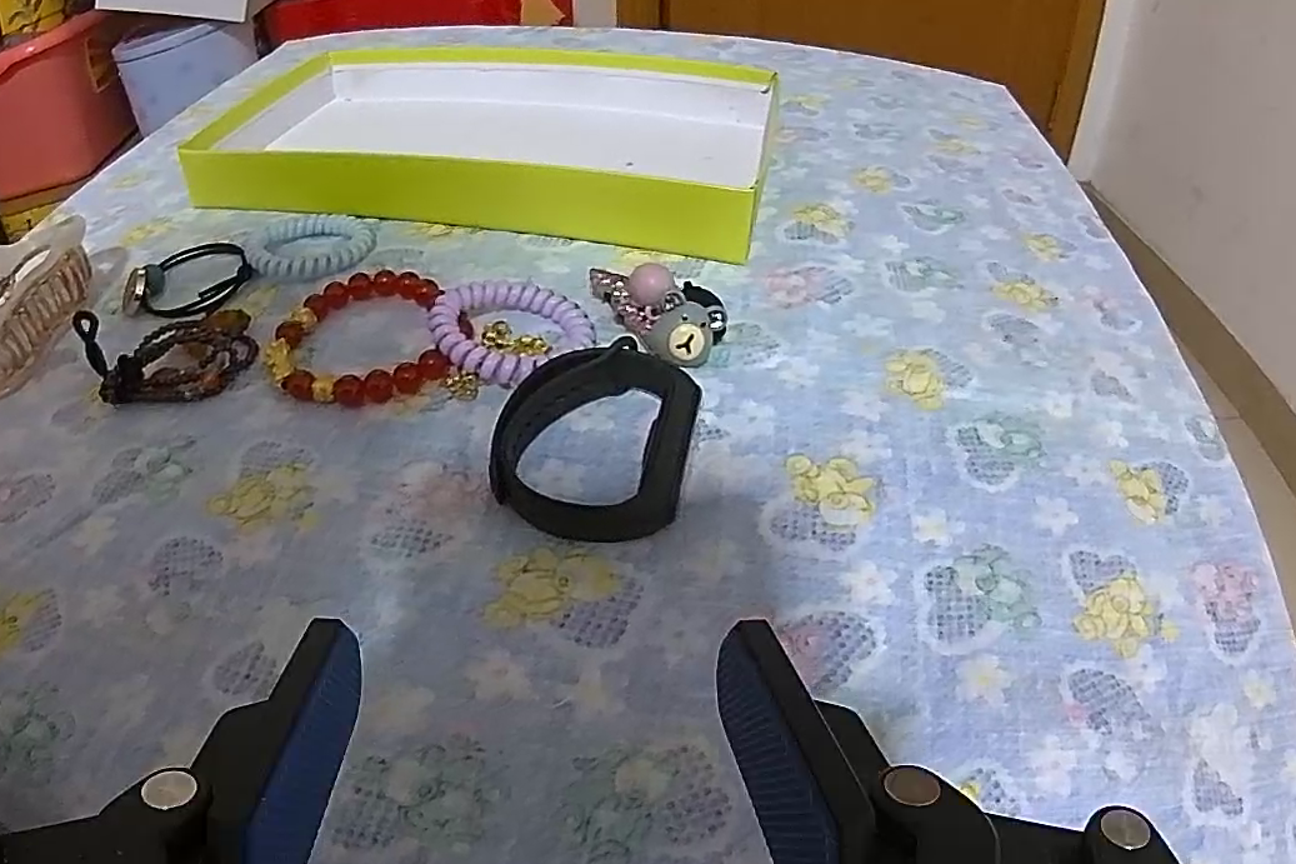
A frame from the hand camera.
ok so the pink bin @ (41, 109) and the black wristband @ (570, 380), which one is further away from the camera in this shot It would be the pink bin.
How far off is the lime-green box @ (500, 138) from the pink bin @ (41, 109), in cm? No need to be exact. Somewhere around 76 cm.
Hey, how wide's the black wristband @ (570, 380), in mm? About 53 mm, judging by the image.
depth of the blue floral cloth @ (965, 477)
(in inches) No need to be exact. Roughly 8 in from the viewpoint.
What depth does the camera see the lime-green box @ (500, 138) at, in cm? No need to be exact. It's about 38 cm away.
